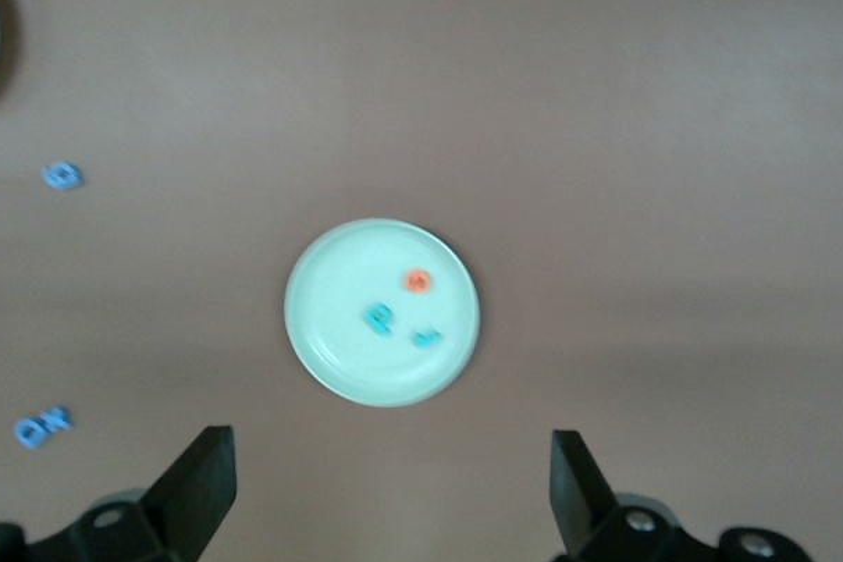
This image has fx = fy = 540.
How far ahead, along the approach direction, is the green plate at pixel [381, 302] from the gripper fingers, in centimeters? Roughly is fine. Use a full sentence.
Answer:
The axial distance from the jaws to the green plate at pixel [381, 302] is 41 cm.
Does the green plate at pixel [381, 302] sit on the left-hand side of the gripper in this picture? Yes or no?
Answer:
yes
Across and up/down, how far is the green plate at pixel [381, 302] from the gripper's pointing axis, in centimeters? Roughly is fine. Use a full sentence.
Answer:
Aligning the claw with the green plate at pixel [381, 302] in the tool frame takes 4 cm to the left and 5 cm down.
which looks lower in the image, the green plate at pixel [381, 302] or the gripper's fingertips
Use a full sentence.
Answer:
In the image, the gripper's fingertips appear lower than the green plate at pixel [381, 302].
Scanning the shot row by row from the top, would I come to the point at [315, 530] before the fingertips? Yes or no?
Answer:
No.
